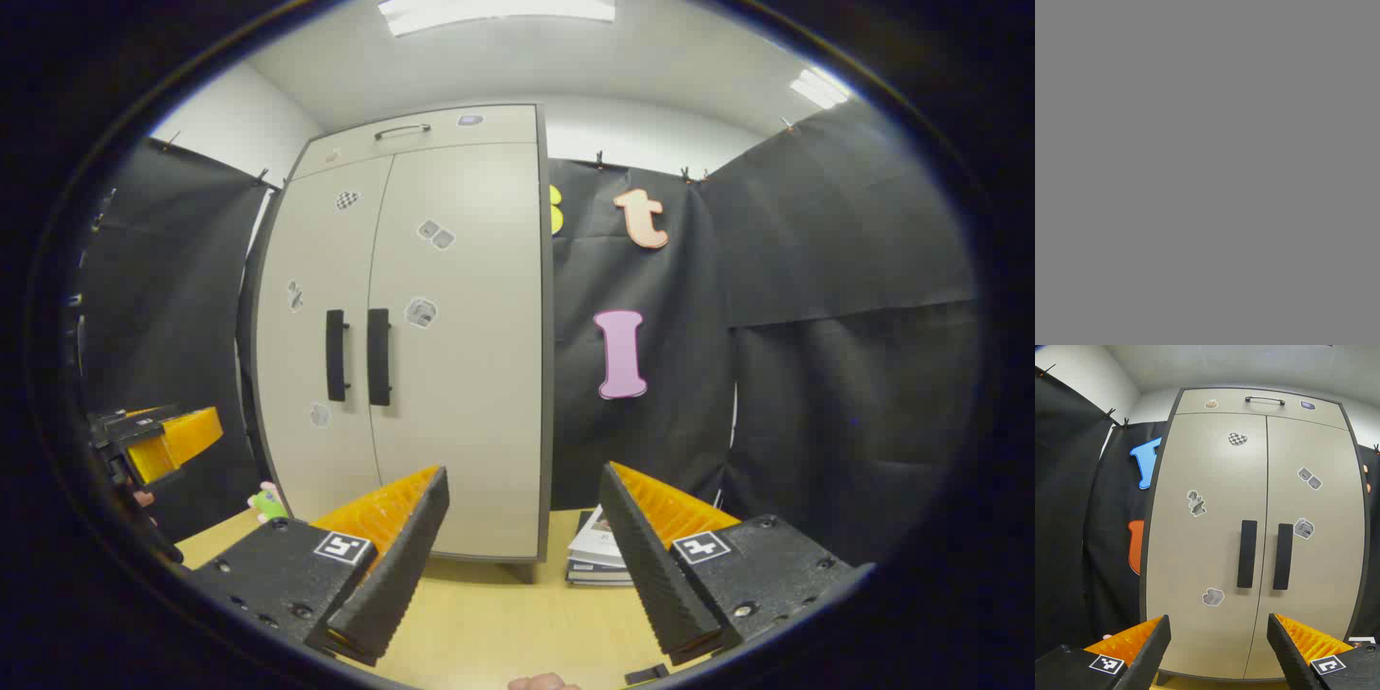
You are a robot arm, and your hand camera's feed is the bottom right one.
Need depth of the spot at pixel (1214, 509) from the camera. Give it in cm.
39.0 centimeters
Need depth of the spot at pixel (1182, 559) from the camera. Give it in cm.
37.7 centimeters
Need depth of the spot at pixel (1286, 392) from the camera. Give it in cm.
44.6 centimeters
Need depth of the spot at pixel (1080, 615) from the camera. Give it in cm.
69.1 centimeters
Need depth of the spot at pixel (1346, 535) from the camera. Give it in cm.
34.9 centimeters
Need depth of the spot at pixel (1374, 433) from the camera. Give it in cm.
101.3 centimeters
